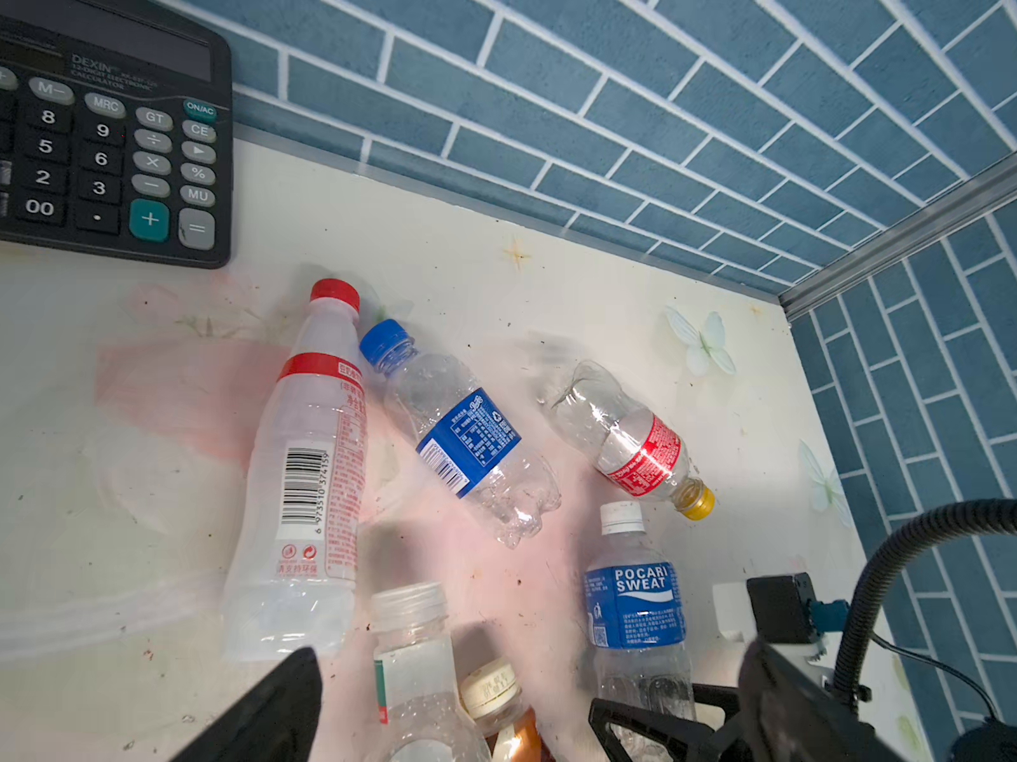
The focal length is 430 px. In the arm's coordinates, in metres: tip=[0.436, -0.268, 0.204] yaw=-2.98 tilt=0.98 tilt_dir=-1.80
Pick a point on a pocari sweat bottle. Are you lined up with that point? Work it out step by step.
Pocari sweat bottle: pixel (637, 607)
Where the gripper would land if it went straight down: (357, 637)
Error right in the picture ≈ 0.156 m
Error up in the picture ≈ 0.013 m
Picture right, in the arm's axes = (cos(yaw), sin(yaw)) = (cos(-2.98), sin(-2.98)) = (-0.987, -0.161)
Picture up, in the arm's axes = (-sin(yaw), cos(yaw)) = (0.161, -0.987)
Move = error right * picture right + error up * picture up = 0.156 * (-0.987, -0.161) + 0.013 * (0.161, -0.987) = (-0.152, -0.038) m
Target = tip + move = (0.436, -0.268) + (-0.152, -0.038) = (0.284, -0.306) m
Distance to move = sqrt((-0.152)^2 + (-0.038)^2) = 0.157 m
Lined up (within 0.02 m)? 0.157 >= 0.02, so no
